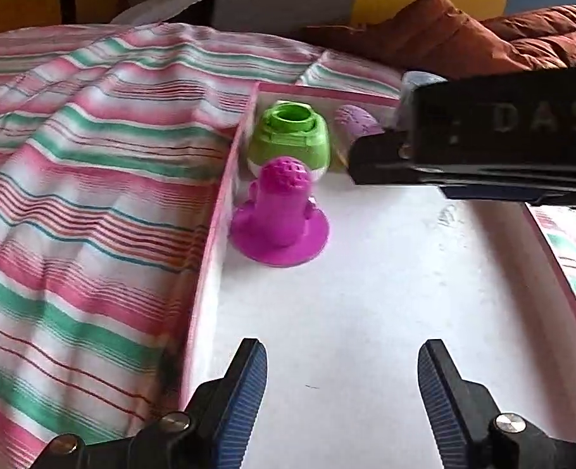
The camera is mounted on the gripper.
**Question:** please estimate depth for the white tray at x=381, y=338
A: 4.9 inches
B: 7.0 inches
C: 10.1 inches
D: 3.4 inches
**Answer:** B

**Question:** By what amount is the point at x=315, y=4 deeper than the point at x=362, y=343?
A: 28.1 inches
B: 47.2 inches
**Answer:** A

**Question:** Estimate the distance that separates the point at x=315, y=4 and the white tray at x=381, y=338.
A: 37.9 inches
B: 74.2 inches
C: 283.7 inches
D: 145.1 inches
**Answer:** A

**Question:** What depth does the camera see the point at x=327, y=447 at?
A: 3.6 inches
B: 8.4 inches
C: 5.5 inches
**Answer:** C

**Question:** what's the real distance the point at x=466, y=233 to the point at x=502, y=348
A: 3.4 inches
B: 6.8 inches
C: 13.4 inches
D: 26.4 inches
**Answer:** A

